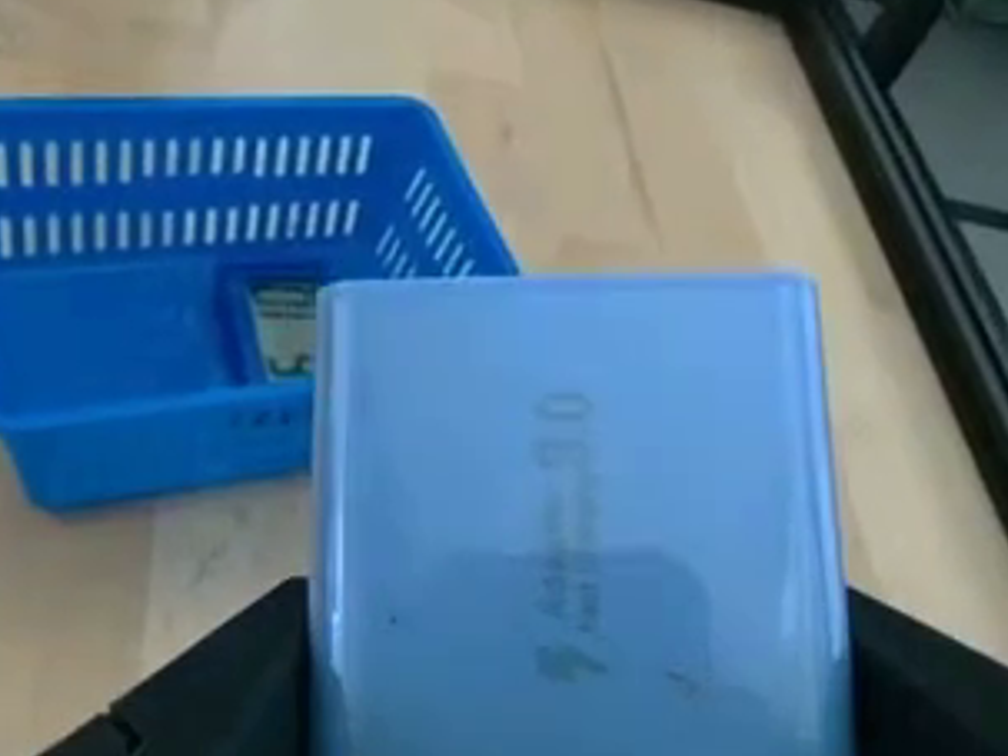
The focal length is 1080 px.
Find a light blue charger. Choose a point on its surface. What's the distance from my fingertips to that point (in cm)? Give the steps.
Where the fingertips would meet: pixel (560, 624), depth ≈ 10.9 cm
Light blue charger: pixel (587, 747), depth ≈ 8.1 cm
Ahead = object depth - fingertip depth = 8.1 - 10.9 = -2.8 cm
Right of the fingertips ≈ -0.1 cm
Down from the fingertips ≈ 0.4 cm
Straight-line distance = sqrt(ahead^2 + right^2 + down^2) = sqrt((-2.8)^2 + (-0.1)^2 + 0.4^2) = 2.8 cm
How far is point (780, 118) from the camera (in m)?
0.515
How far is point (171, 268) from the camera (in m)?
0.350
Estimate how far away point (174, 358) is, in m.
0.330
